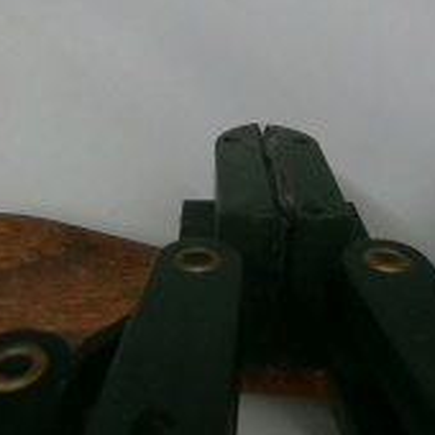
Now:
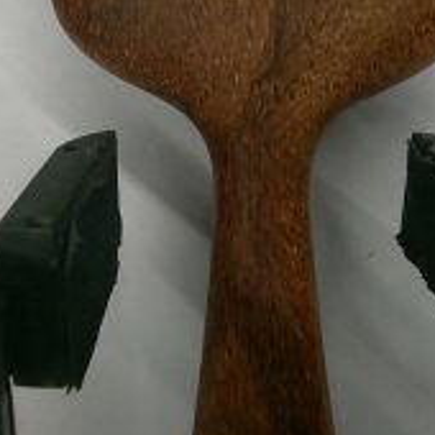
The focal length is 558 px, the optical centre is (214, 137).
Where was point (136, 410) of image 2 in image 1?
out of view
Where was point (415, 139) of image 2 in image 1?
on the gripper
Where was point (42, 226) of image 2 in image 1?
on the gripper
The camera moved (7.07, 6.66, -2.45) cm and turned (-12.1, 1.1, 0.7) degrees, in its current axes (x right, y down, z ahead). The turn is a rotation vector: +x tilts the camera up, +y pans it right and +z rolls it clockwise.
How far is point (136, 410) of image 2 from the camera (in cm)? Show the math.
In image 1: out of view, so can't triangulate
Depth by eye ≈ 11.3 cm
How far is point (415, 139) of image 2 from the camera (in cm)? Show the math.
In image 1: it moves with the camera, so can't triangulate
Depth by eye ≈ 9.6 cm
